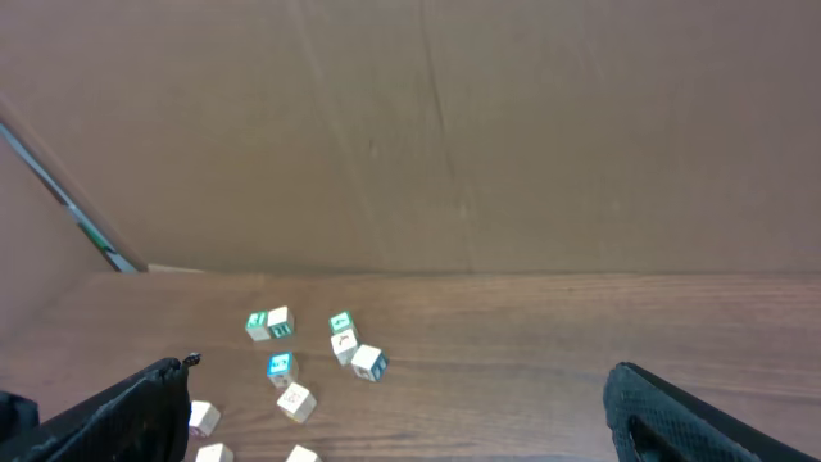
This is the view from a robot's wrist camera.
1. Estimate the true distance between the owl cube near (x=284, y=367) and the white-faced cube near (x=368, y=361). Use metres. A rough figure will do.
0.12 metres.
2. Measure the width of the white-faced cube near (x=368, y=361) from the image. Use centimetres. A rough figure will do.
4 centimetres.
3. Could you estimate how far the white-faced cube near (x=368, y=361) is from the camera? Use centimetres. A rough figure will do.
52 centimetres.
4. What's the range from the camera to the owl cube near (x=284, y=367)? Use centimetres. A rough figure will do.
54 centimetres.
